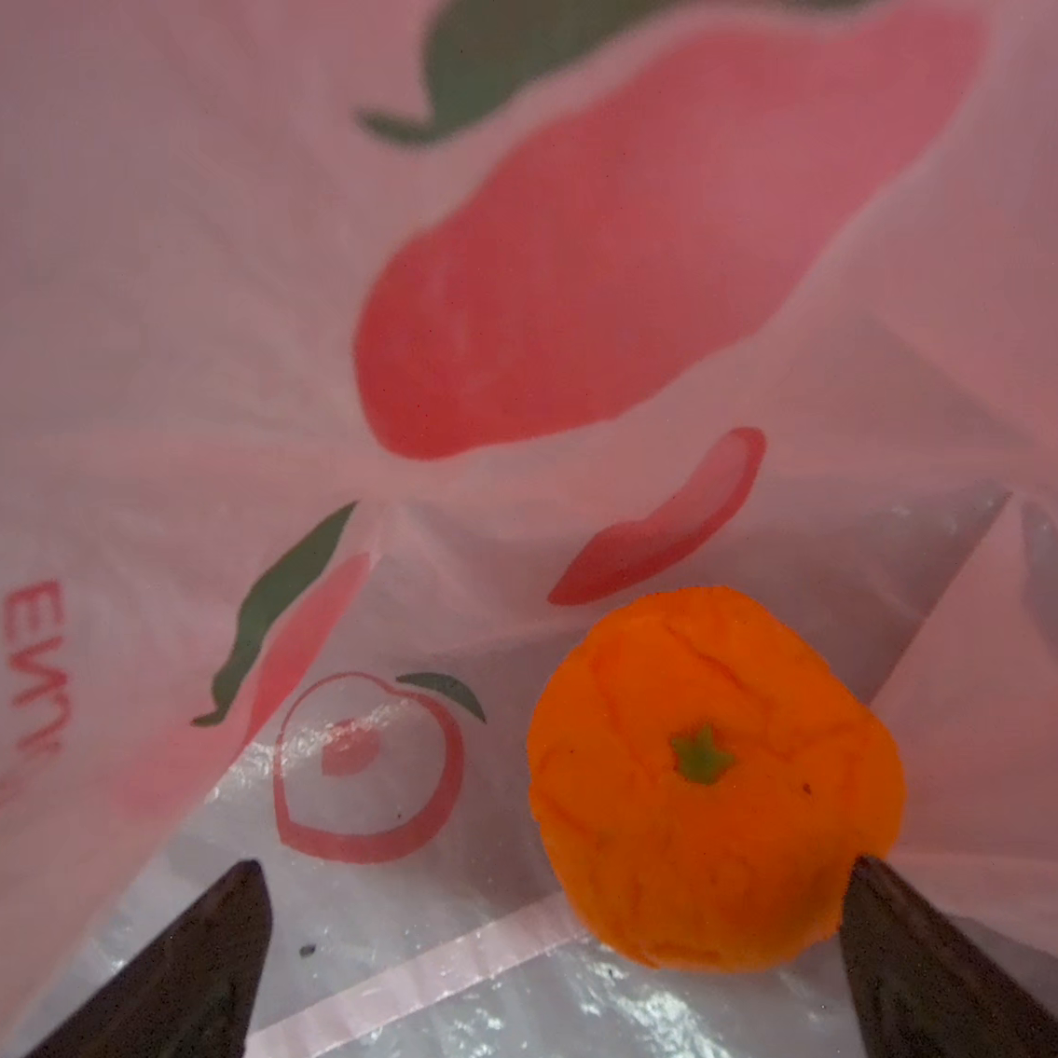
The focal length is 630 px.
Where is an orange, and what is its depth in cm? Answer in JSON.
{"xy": [715, 766], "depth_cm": 10.3}
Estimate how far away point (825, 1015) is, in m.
0.128
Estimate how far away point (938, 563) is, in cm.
15.4
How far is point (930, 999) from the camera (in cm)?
7.3
